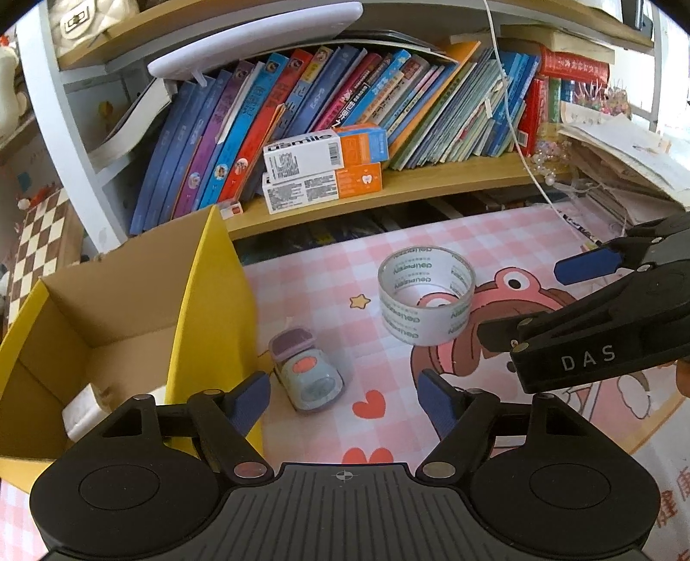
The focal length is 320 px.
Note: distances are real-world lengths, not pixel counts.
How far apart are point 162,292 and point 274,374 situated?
143mm

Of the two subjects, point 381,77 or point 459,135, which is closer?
point 381,77

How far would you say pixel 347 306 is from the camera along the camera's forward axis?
1.009 feet

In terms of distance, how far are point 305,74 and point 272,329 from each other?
12.10 inches

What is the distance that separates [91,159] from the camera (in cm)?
27.1

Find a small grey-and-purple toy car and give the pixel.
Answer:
(306, 371)

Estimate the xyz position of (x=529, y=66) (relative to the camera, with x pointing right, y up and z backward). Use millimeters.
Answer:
(284, 358, -339)

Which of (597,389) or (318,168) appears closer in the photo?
(597,389)

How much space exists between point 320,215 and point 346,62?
0.669 feet

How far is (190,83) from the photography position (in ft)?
0.99

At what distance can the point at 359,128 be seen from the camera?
1.164 ft

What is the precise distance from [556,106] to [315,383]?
0.58 m

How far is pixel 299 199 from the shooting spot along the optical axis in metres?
0.38

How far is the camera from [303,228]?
1.708ft

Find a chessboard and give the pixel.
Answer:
(35, 242)

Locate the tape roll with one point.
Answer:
(425, 298)

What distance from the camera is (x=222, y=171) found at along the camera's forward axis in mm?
381

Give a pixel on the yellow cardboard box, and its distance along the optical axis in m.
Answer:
(207,302), 0.187 m

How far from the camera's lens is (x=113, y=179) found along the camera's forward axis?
35.3 centimetres

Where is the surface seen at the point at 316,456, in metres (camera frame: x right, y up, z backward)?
(-0.021, -0.111, -0.205)

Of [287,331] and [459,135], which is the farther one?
[459,135]
